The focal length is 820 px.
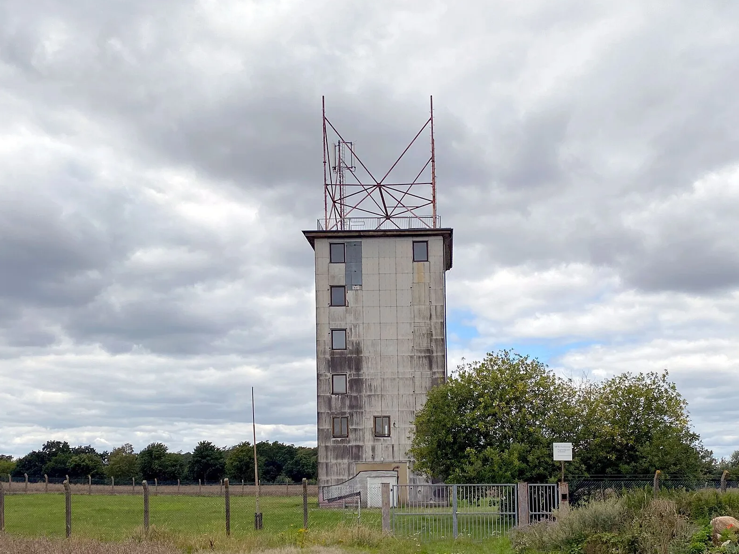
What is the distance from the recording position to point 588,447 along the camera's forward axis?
36.1 metres

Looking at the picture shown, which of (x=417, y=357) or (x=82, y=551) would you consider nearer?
(x=82, y=551)

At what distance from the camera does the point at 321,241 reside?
60699mm

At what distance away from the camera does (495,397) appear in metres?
36.8

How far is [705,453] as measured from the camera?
55757 mm

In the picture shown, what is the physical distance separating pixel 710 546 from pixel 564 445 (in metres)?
12.1

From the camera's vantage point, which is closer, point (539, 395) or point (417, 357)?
point (539, 395)

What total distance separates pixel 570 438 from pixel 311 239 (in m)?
30.4

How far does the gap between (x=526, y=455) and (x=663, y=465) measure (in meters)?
7.28

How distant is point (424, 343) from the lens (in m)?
57.9

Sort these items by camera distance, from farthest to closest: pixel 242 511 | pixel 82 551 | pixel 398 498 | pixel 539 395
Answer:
pixel 242 511, pixel 539 395, pixel 398 498, pixel 82 551

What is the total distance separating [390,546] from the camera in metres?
22.5

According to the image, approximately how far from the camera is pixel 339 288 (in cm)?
5951

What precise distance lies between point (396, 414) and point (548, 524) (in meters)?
34.1

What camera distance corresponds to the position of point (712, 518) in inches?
764

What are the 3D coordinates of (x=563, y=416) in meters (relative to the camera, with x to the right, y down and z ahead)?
(8.55, 6.16, 35.75)

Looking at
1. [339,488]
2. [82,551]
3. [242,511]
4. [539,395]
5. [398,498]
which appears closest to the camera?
[82,551]

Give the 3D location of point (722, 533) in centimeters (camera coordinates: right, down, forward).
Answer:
(763, 556, 1736)

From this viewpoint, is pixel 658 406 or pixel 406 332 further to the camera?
pixel 406 332

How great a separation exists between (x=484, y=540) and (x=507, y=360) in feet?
45.4

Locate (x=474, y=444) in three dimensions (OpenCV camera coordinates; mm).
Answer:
(4701, 7533, 36628)

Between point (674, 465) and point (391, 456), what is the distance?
2369cm

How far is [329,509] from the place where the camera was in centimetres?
4777
